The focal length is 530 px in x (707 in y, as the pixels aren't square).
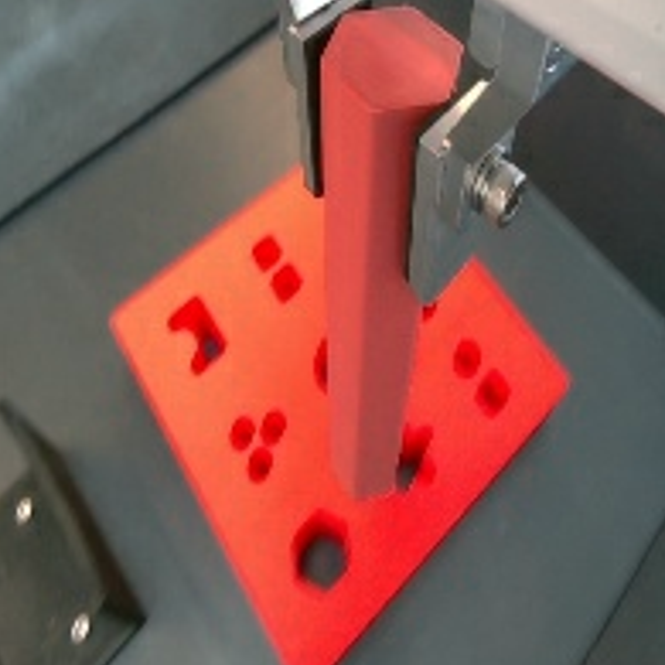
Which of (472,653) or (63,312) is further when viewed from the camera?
(63,312)

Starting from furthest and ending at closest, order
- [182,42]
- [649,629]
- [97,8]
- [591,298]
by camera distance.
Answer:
[182,42], [97,8], [591,298], [649,629]

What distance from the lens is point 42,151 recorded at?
1.538 ft

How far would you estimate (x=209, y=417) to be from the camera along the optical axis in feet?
1.159

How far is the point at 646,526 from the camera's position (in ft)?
1.226

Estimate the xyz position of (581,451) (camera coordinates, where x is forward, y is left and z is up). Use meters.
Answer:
(0.393, -0.188, -0.068)

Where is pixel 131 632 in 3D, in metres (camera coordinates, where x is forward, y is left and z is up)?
(0.351, 0.129, -0.145)

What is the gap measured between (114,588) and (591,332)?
1.234 feet

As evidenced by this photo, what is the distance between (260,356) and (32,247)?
0.768 ft

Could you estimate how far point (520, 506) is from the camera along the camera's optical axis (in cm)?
38.0

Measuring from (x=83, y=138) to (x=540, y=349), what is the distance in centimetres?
41.0

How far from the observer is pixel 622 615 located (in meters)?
0.345

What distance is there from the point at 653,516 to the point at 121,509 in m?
0.383

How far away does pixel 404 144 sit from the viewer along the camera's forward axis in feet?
0.400

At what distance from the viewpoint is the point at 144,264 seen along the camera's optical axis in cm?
45.3

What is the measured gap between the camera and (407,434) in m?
0.350

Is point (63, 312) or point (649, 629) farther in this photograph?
point (63, 312)

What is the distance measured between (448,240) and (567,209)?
379mm

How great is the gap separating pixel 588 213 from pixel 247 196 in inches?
11.78

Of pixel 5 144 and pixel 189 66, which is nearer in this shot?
pixel 5 144

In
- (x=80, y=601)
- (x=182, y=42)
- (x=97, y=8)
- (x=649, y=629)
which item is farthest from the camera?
(x=182, y=42)

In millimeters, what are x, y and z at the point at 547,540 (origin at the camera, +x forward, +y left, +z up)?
(371, -153, -111)

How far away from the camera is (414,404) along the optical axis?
1.165 feet
